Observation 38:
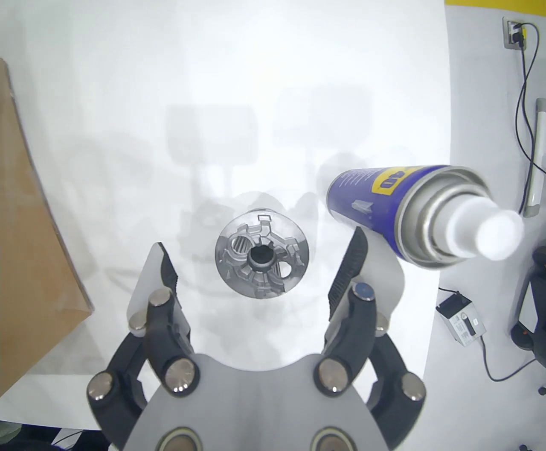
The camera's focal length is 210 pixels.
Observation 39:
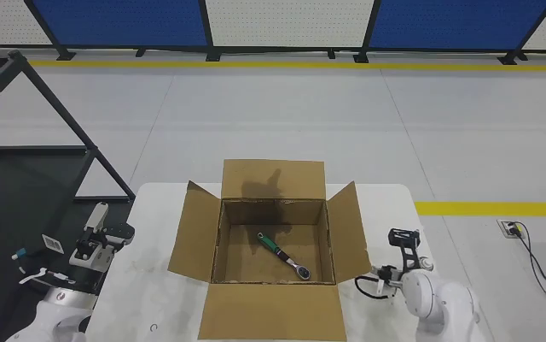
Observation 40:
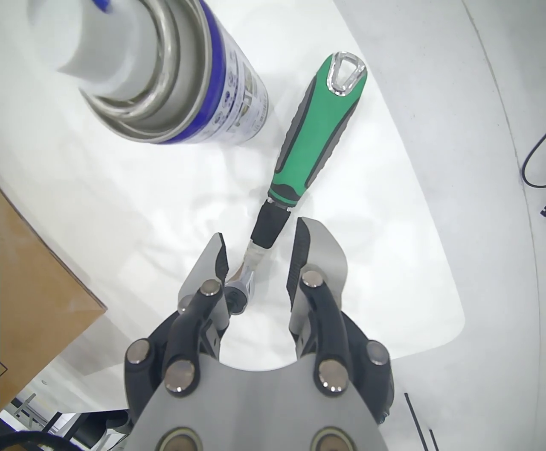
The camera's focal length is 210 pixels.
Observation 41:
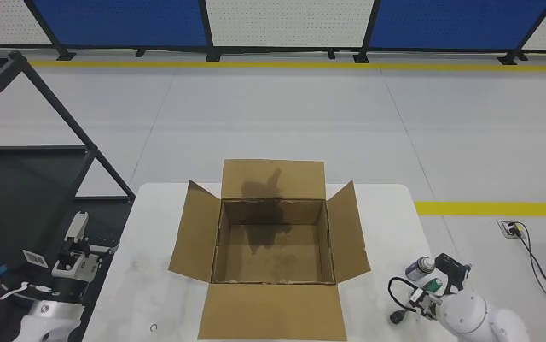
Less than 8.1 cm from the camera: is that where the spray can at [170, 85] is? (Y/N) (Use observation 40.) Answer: Y
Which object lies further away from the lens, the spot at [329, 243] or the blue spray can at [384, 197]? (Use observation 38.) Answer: the spot at [329, 243]
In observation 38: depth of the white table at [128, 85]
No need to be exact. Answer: approx. 14 cm
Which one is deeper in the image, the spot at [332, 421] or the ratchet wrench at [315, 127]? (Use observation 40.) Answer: the ratchet wrench at [315, 127]
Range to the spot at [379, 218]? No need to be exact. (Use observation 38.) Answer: approx. 10 cm
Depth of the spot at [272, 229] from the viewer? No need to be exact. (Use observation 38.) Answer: approx. 11 cm
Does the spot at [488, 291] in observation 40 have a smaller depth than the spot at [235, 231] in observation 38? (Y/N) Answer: N
